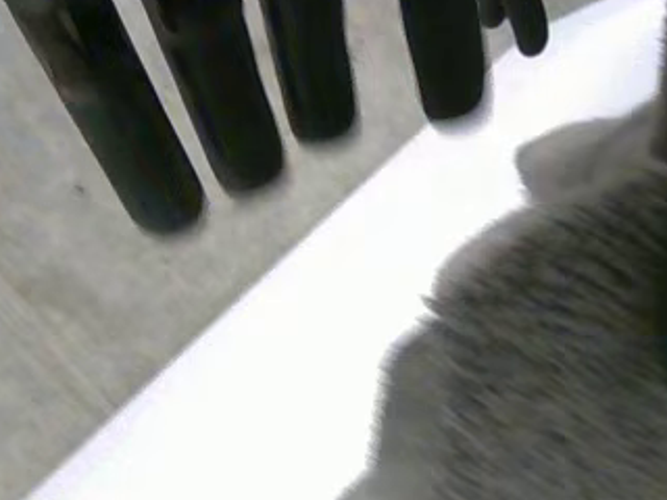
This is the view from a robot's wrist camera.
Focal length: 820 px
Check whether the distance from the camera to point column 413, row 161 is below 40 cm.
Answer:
no
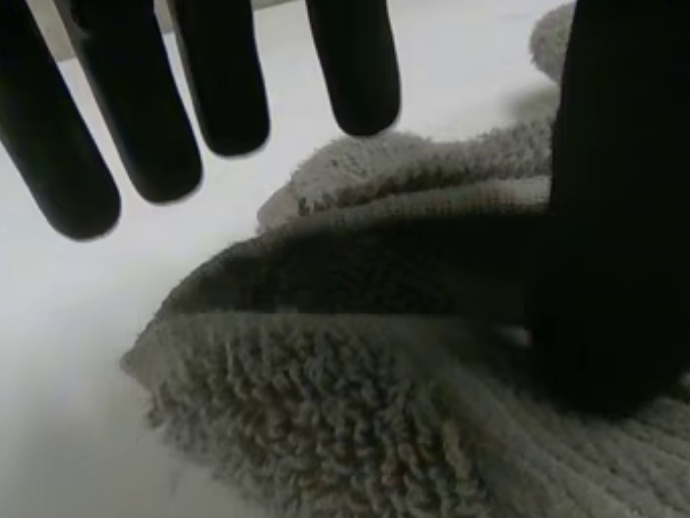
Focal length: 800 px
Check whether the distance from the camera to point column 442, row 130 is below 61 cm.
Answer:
yes
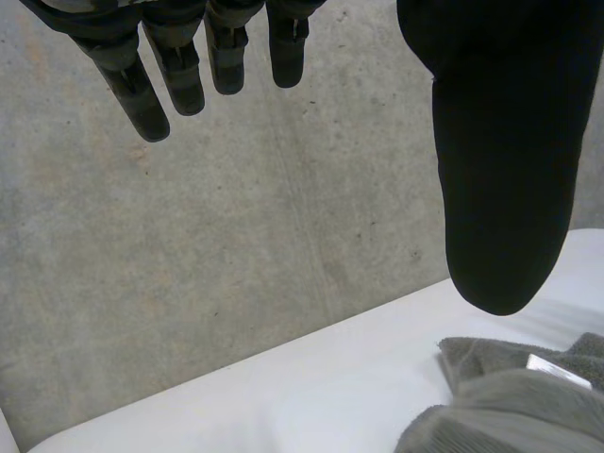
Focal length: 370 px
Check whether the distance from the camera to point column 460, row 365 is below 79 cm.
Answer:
yes
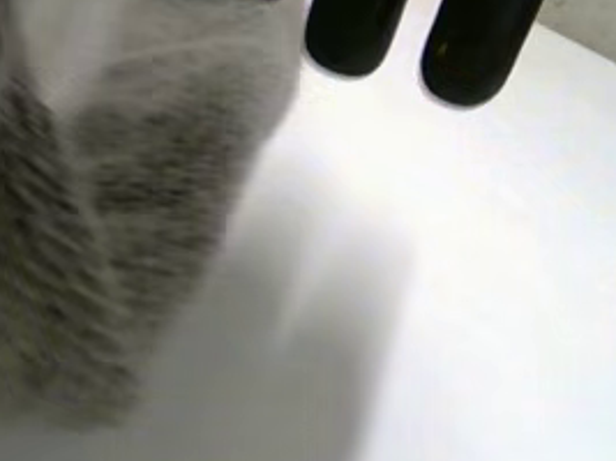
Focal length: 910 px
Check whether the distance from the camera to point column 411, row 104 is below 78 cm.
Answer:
yes
